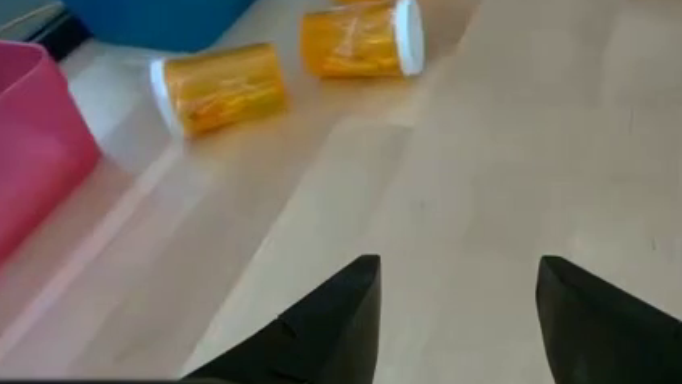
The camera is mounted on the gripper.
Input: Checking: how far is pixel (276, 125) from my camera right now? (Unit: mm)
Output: 327 mm
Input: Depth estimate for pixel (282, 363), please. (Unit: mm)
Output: 65 mm
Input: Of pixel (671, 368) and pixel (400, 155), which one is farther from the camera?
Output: pixel (400, 155)
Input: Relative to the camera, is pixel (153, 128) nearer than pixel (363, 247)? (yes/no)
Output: no
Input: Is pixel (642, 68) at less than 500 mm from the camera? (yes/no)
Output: yes
